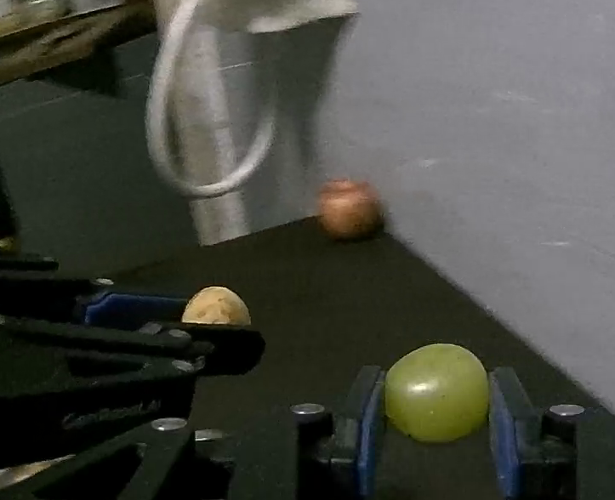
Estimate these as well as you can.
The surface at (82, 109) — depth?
119.3 cm
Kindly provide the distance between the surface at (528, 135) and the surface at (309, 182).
52.2 cm
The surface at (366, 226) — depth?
66.5 cm
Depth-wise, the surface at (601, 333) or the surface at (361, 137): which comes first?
the surface at (601, 333)
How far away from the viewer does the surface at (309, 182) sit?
92.3 cm
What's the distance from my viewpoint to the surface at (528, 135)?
42.4 cm
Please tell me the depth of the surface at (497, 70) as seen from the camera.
43.4 cm
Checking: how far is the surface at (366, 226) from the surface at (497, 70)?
26.4 cm
